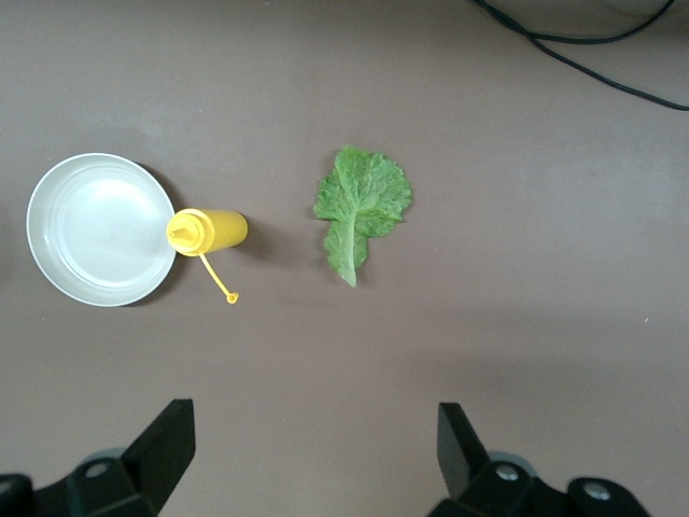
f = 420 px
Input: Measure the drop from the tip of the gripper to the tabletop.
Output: I'd estimate 39.7 centimetres.
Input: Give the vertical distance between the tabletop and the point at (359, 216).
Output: Its height is 1.8 centimetres.
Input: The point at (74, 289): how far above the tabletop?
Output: It's 2.0 centimetres up.
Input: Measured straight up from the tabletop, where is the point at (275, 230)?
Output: Its height is 0.0 centimetres.
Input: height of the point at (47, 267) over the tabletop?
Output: It's 2.3 centimetres up.
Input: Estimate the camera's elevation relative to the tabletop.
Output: It's 55.2 centimetres up.
